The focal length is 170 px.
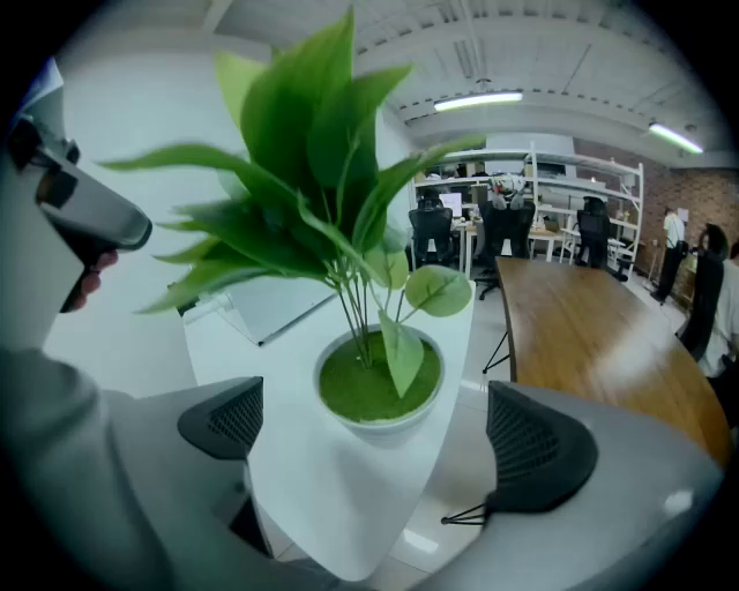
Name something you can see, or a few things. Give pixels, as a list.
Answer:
- round white pot (378, 388)

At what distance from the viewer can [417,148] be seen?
8.955 feet

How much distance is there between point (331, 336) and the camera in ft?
1.112

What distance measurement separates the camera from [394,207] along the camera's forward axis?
7.203 feet

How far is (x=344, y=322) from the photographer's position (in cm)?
37.7

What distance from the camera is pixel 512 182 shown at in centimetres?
104.4
